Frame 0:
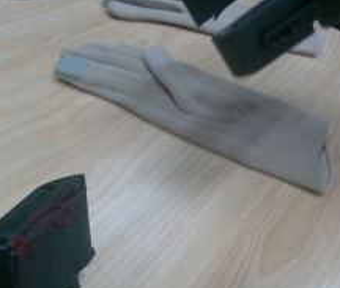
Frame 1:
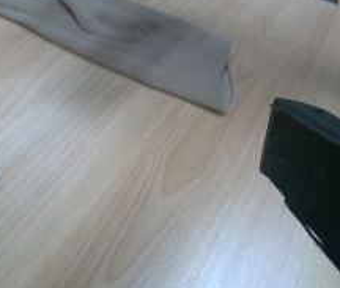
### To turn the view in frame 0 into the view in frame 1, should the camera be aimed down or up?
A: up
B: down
B

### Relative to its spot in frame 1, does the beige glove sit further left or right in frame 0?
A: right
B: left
A

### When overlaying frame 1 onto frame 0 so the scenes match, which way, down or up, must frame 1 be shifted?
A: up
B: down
B

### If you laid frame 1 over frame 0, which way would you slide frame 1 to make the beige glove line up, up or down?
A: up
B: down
B

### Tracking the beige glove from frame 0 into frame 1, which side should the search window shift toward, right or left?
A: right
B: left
B

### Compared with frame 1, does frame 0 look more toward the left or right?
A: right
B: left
B

